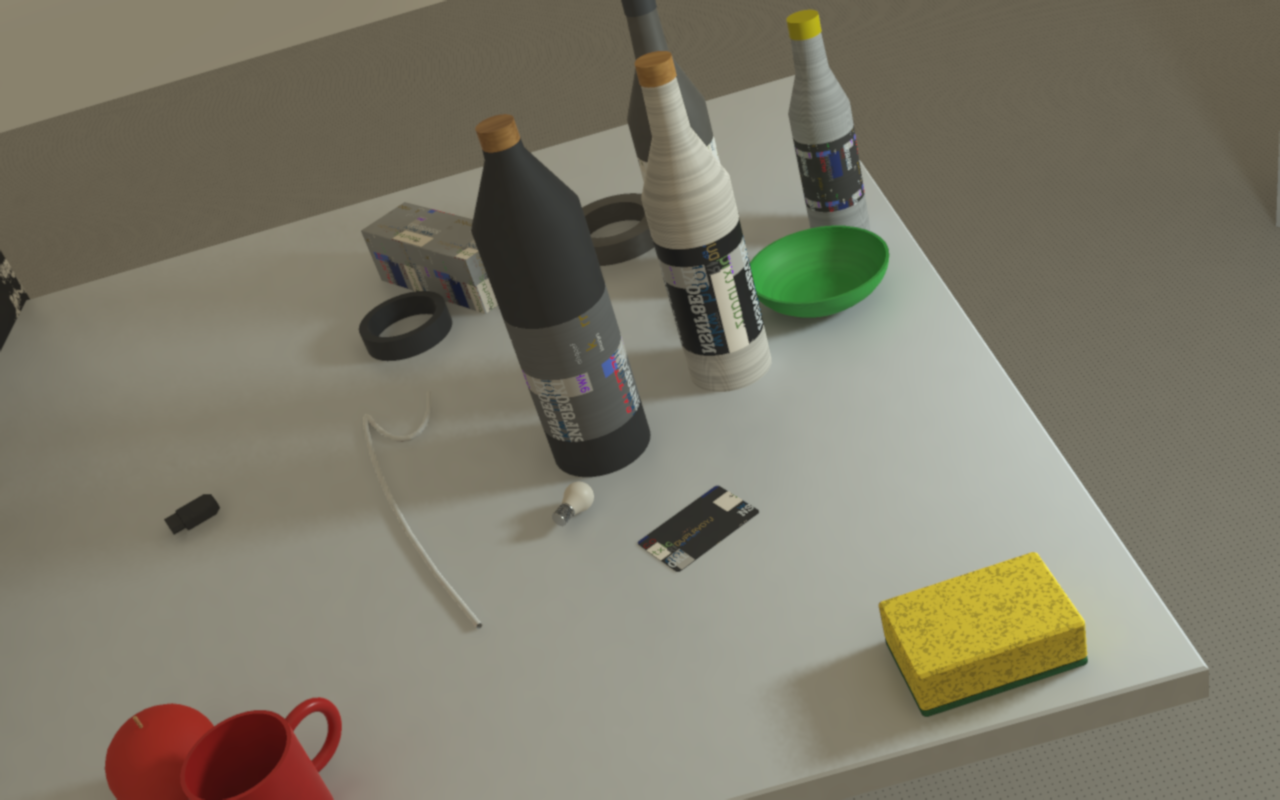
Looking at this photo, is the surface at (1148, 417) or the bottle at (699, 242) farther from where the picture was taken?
The surface at (1148, 417) is the farther one.
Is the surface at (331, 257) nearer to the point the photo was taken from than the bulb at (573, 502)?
no
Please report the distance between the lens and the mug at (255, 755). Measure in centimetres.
I'd say 90.0cm.
